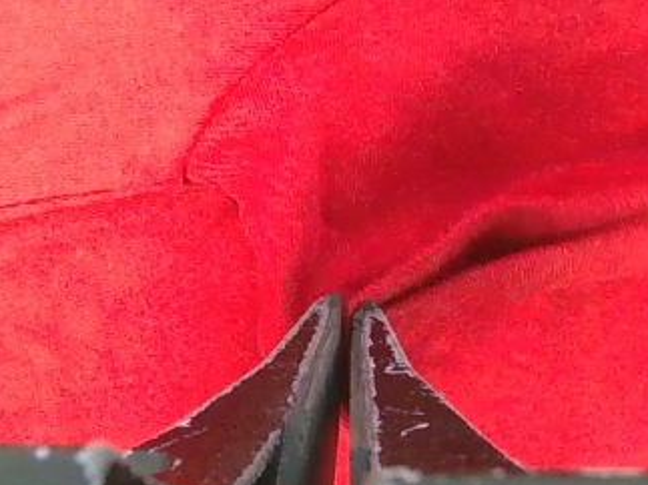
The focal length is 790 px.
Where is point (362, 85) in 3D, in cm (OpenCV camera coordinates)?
(0.8, -3.1, 15.6)

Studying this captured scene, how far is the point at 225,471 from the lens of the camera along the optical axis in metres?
0.072

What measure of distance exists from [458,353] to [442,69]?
6.7cm

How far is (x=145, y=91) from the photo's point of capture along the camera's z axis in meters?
0.154

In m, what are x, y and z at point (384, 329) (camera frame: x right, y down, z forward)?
(0.010, 0.014, 0.127)

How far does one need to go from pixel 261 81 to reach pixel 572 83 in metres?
0.067

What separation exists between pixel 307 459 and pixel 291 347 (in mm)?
35

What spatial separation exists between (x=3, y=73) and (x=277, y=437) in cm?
10.7

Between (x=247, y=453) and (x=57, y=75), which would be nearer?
(x=247, y=453)

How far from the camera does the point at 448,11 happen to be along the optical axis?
155 millimetres

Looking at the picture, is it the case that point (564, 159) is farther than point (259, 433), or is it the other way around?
point (564, 159)

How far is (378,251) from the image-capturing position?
6.56 inches

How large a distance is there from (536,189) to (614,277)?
0.109 ft

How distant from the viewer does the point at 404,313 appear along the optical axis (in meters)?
0.173

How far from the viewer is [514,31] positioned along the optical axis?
6.22 inches

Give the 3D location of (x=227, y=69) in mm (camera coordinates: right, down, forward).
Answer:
(-18, -34, 154)

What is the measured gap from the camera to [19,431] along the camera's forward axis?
17.4cm

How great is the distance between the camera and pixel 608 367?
0.191 m

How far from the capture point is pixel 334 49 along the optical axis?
0.154 metres

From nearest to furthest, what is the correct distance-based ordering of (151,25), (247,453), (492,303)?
(247,453) < (151,25) < (492,303)

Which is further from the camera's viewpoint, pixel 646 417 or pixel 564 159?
pixel 646 417

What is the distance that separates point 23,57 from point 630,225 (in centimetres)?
13.4

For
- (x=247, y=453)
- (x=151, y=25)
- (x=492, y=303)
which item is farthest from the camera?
(x=492, y=303)
